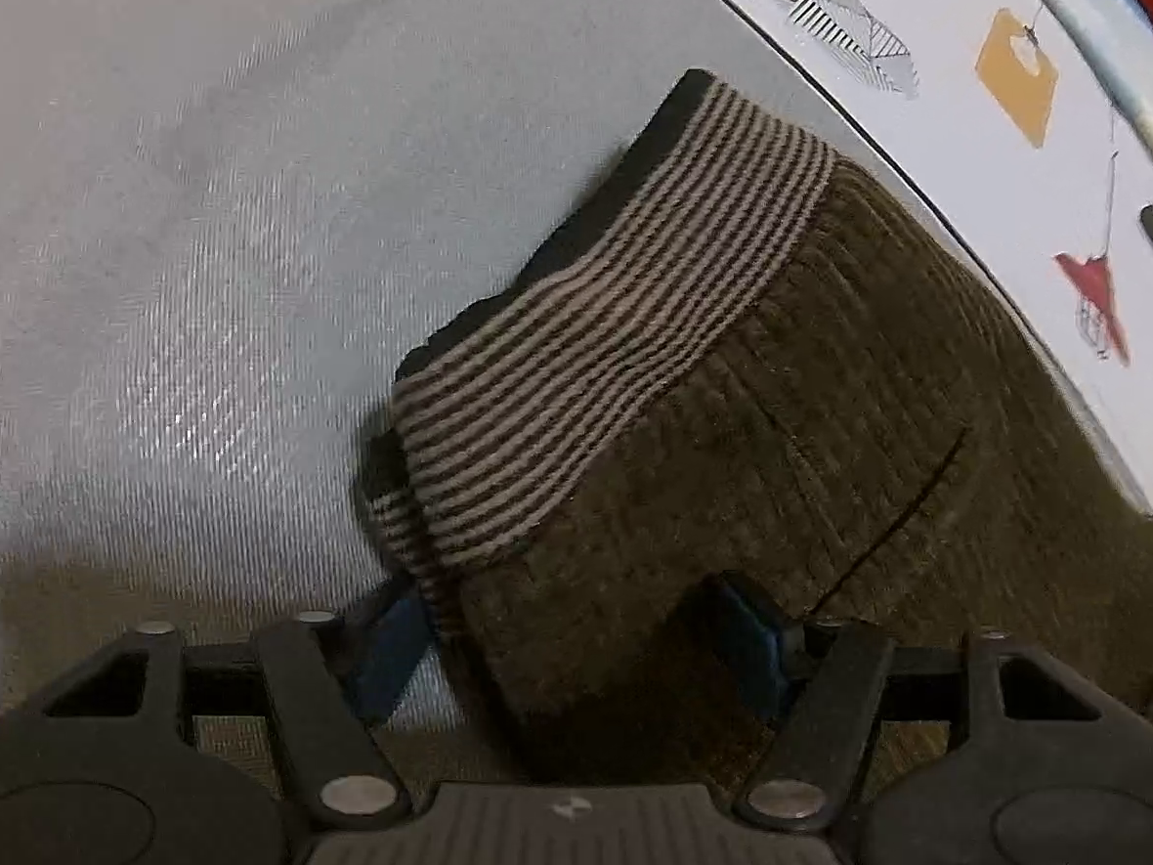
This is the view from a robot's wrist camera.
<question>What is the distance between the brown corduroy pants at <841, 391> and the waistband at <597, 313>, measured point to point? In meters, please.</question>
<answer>0.064 m.</answer>
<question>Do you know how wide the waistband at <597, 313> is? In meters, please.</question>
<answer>0.037 m.</answer>
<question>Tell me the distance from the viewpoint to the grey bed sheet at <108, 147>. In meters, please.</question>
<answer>0.152 m.</answer>
